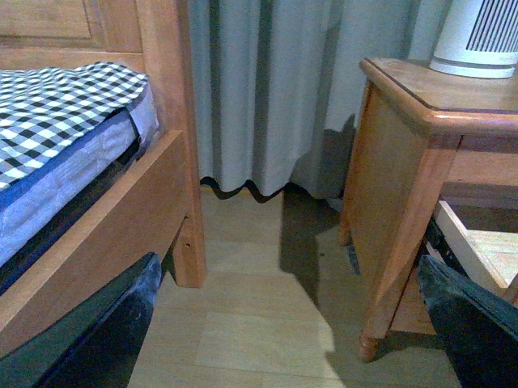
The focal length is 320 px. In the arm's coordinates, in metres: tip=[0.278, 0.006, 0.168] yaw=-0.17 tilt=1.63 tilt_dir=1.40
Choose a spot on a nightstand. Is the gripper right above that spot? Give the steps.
Nightstand: pixel (396, 162)
Going straight down, the gripper lands: below the image
Gap right in the image ≈ 0.197 m
Gap up in the image ≈ 0.360 m
Image right, in the arm's axes = (cos(yaw), sin(yaw)) = (cos(-0.17), sin(-0.17)) = (0.986, -0.169)
Image up, in the arm's axes = (-sin(yaw), cos(yaw)) = (0.169, 0.986)
Move = gap right × image right + gap up × image up = 0.197 × (0.986, -0.169) + 0.360 × (0.169, 0.986) = (0.255, 0.322) m
Target = tip + move = (0.278, 0.006) + (0.255, 0.322) = (0.533, 0.328) m
Distance to move = √(0.255² + 0.322²) = 0.411 m
Lined up (within 0.02 m)? 0.411 ≥ 0.02, so no
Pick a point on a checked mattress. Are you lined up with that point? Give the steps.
Checked mattress: pixel (57, 106)
Going straight down, the gripper lands: below the image
Gap right in the image ≈ -0.217 m
Gap up in the image ≈ 0.259 m
Image right, in the arm's axes = (cos(yaw), sin(yaw)) = (cos(-0.17), sin(-0.17)) = (0.986, -0.169)
Image up, in the arm's axes = (-sin(yaw), cos(yaw)) = (0.169, 0.986)
Move = gap right × image right + gap up × image up = -0.217 × (0.986, -0.169) + 0.259 × (0.169, 0.986) = (-0.170, 0.292) m
Target = tip + move = (0.278, 0.006) + (-0.170, 0.292) = (0.108, 0.298) m
Distance to move = √((-0.170)² + 0.292²) = 0.338 m
Lined up (within 0.02 m)? 0.338 ≥ 0.02, so no
